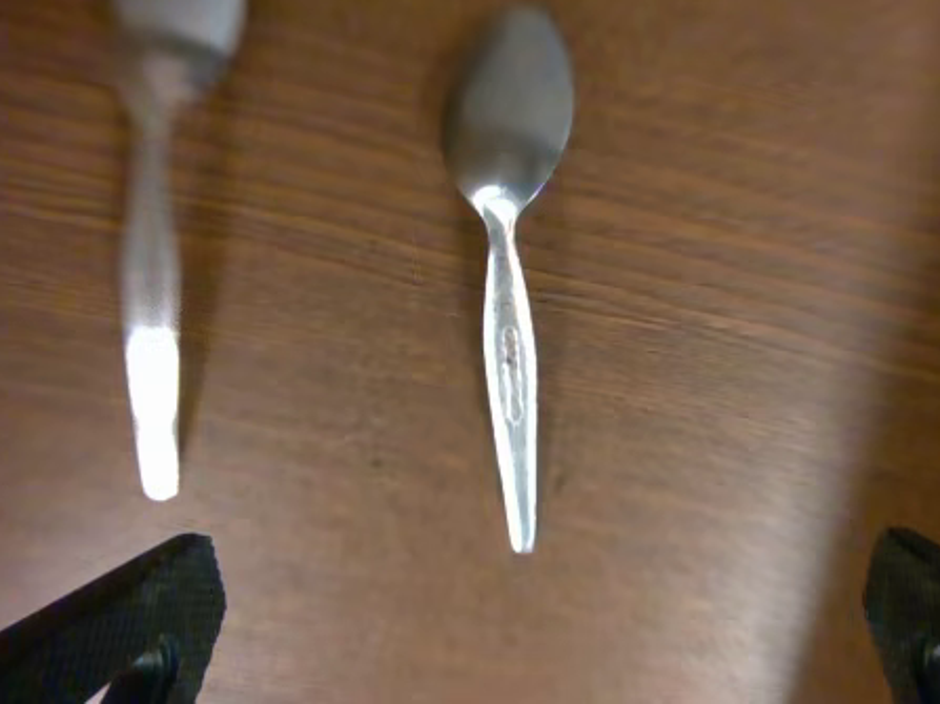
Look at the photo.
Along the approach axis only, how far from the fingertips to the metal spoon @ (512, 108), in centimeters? The metal spoon @ (512, 108): 8.6 cm.
